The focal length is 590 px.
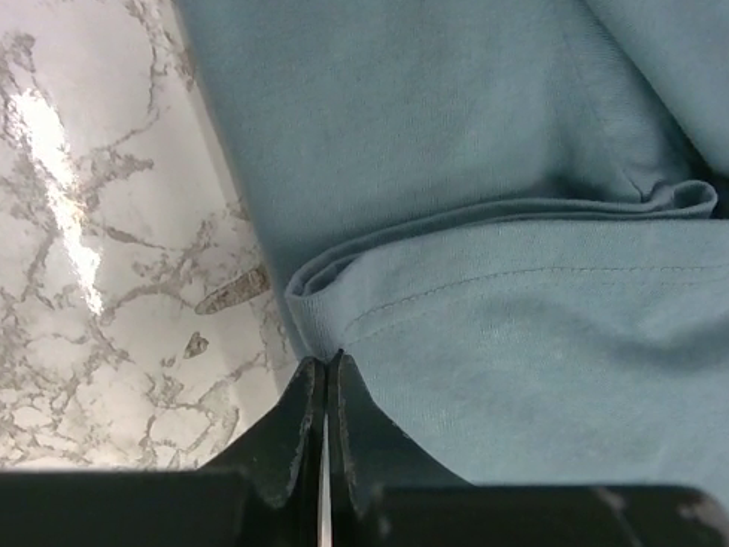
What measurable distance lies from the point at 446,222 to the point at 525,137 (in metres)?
0.03

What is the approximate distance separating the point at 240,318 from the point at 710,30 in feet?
0.48

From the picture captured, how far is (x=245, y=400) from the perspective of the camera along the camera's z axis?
17.3 cm

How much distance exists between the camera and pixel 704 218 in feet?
0.58

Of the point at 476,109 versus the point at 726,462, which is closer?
the point at 476,109

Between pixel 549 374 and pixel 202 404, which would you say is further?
pixel 549 374

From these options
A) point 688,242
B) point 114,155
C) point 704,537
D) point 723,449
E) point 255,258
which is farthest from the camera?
point 723,449

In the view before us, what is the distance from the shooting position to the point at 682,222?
6.90 inches

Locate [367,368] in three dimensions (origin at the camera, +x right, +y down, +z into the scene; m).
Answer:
(0.001, 0.029, 0.175)

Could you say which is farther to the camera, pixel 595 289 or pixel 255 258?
pixel 595 289

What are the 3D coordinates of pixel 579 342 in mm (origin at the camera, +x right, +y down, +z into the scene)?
(68, 22, 190)

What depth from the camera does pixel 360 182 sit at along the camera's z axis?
15.4cm

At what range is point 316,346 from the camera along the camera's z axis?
0.16m

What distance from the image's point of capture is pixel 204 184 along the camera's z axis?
14.4 centimetres

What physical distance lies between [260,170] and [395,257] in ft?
0.14

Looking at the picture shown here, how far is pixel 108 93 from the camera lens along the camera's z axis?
130mm

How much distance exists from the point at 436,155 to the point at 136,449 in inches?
4.74

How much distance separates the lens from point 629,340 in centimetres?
19.5

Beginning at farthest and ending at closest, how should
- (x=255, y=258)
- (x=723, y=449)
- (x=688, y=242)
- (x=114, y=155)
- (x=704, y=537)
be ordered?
(x=723, y=449) → (x=688, y=242) → (x=255, y=258) → (x=114, y=155) → (x=704, y=537)

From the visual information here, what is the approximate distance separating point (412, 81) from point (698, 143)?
0.290 feet

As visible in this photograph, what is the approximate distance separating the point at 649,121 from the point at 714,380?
3.77 inches

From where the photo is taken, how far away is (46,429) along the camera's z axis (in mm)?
157

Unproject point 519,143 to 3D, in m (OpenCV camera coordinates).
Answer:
(0.042, -0.035, 0.161)
